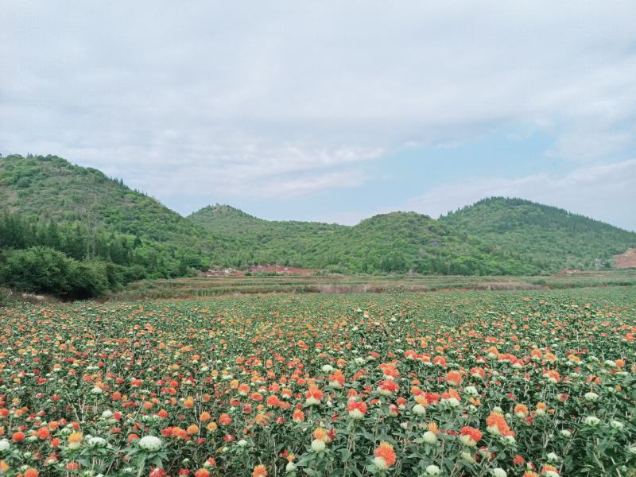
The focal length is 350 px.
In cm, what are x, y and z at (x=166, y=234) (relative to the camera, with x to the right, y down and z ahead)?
(-3458, -82, 7912)

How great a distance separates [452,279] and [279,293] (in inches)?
1395

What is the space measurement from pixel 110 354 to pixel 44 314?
743cm

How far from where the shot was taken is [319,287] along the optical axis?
138ft

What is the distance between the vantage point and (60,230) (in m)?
54.8

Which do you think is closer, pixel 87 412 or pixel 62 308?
pixel 87 412

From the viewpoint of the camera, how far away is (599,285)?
172ft

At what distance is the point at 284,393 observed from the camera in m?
3.74

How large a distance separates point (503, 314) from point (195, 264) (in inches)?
2395

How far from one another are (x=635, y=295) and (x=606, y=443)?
39.6 m

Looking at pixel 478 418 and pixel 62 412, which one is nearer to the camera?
pixel 478 418

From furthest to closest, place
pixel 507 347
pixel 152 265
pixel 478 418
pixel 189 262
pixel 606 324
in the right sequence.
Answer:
pixel 189 262 > pixel 152 265 > pixel 606 324 > pixel 507 347 > pixel 478 418

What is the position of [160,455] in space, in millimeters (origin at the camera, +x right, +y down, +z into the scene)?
(-1009, 1384, 2215)

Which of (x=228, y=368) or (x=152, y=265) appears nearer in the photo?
(x=228, y=368)

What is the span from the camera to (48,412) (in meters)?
5.00

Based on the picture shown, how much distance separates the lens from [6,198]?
3076 inches

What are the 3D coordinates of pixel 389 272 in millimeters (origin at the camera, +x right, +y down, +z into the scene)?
(16347, 7763, 79625)

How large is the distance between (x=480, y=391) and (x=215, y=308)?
1665 centimetres

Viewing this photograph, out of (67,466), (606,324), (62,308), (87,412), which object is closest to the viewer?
(67,466)

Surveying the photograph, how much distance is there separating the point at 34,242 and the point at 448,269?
73806mm

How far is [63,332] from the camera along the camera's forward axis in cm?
904

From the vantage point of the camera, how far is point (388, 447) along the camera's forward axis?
7.07ft

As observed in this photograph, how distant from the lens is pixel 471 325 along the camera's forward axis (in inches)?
397
